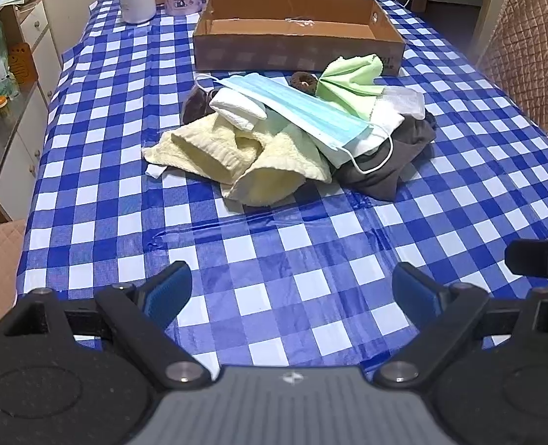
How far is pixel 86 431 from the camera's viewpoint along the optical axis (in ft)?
0.150

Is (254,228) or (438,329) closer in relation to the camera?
(438,329)

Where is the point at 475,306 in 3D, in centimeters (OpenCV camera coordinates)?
(5.1, 2.3, 8.3)

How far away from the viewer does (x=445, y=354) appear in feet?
0.218

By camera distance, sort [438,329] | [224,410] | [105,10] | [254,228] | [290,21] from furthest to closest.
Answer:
[105,10] > [290,21] > [254,228] > [438,329] > [224,410]

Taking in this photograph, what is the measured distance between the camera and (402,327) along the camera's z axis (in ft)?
1.016

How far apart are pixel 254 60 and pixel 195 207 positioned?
0.282 meters

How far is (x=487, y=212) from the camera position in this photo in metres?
0.389

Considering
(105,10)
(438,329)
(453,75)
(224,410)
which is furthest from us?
(105,10)

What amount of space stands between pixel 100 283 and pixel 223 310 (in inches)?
4.94

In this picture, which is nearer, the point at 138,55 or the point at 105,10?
the point at 138,55

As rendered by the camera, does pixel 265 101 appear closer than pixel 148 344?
No

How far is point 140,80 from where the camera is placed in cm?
53.3

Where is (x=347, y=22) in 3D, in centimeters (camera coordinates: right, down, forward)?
(15.3, -41.6, 67.4)

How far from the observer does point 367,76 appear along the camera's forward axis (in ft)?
1.483

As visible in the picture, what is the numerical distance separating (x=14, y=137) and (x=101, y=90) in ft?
2.245

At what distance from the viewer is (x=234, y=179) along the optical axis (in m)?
0.384

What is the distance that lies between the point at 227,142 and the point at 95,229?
173mm

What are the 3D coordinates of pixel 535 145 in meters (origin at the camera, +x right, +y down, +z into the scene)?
(0.419, -0.111, 0.470)

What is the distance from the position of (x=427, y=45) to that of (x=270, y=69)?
1.173ft

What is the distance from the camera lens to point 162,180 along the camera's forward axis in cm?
40.9

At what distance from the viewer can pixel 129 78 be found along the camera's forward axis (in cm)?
53.7

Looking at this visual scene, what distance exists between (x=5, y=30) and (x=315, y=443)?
1.446 metres
